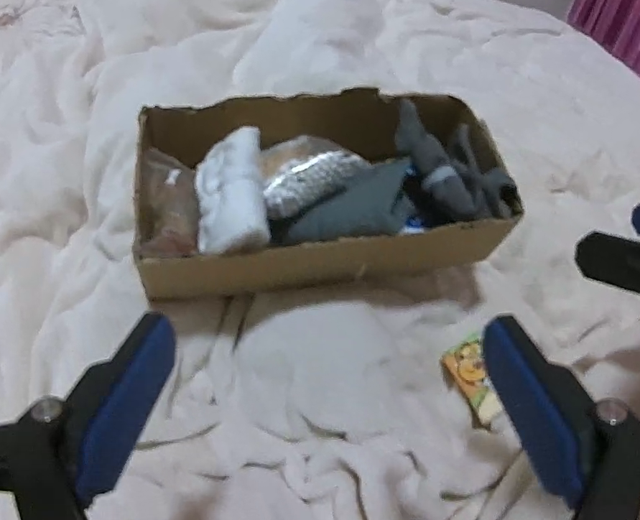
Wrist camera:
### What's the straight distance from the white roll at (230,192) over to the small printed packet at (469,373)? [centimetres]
19.2 cm

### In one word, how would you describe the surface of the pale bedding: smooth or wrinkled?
Wrinkled

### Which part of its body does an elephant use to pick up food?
An elephant uses its trunk to pick up food.

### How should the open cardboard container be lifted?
It should be kept level and supported from beneath so that its contents do not spill.

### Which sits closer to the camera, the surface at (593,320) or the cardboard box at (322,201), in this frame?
the cardboard box at (322,201)

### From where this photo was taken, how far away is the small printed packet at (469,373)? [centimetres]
27.8 cm

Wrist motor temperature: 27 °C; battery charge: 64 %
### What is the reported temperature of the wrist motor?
27 °C

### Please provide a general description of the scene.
An open cardboard container holding several soft or wrapped items rests on rumpled pale bedding. A small colourful printed item lies on the bedding nearby, partly hidden by one of the blue and black gripper fingers. Something pinkish-purple is visible in the upper right corner.

